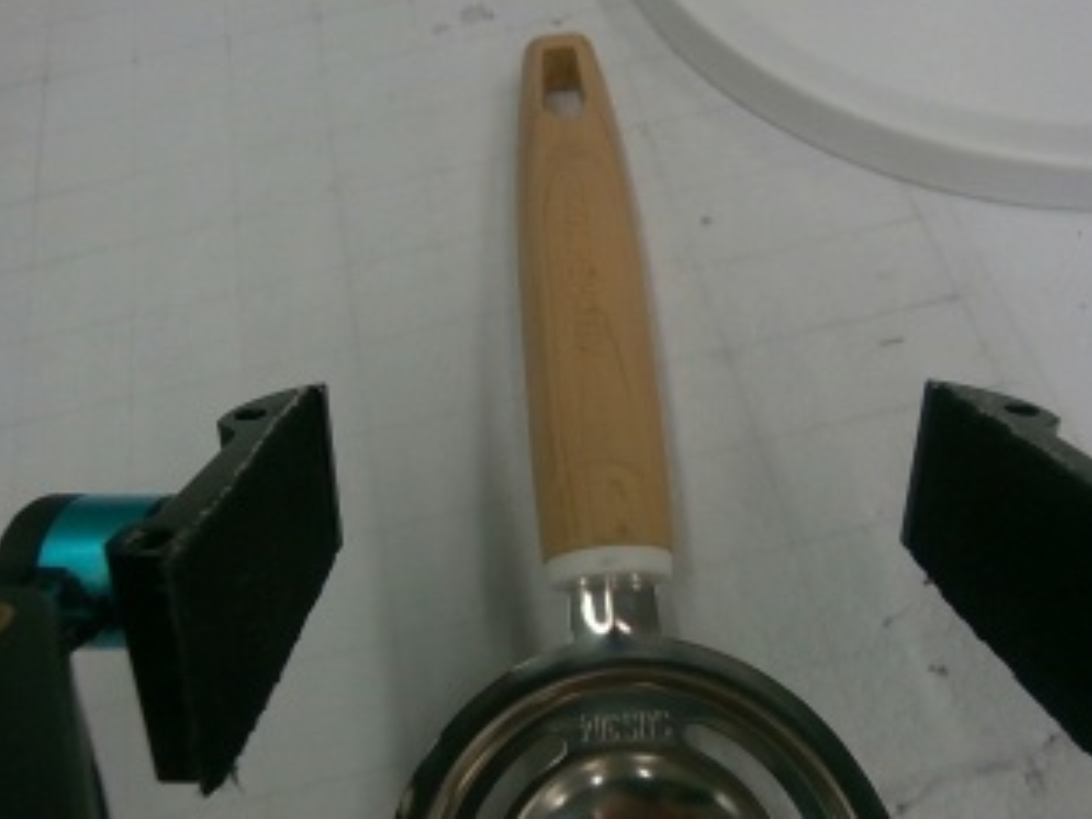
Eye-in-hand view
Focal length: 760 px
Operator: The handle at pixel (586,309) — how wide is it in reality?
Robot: around 0.9in
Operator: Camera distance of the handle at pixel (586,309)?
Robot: around 5.2in
